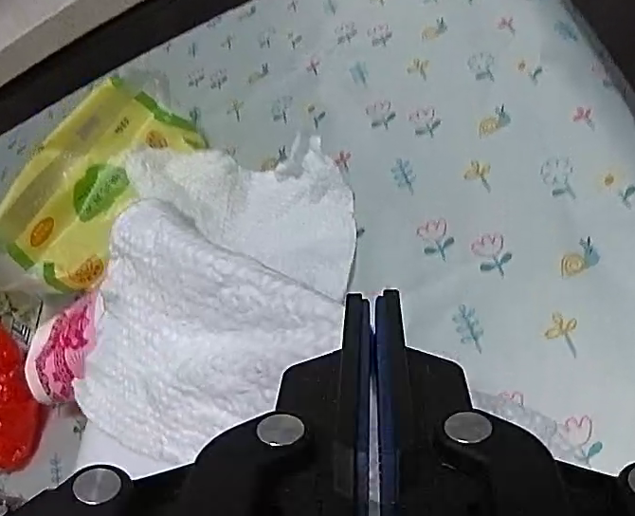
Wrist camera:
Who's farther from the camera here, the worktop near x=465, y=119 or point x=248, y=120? My answer is point x=248, y=120.
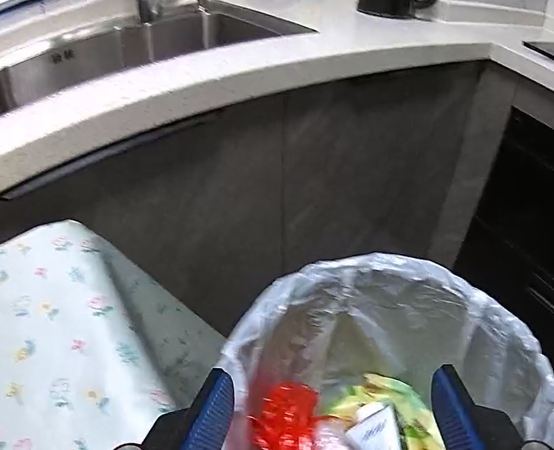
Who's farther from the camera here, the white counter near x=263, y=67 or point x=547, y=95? My answer is point x=547, y=95.
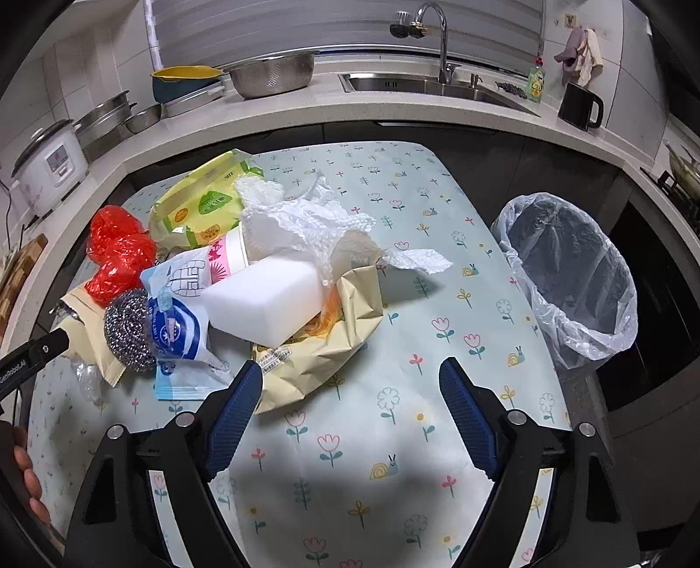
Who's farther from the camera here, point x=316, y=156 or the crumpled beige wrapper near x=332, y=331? My answer is point x=316, y=156.
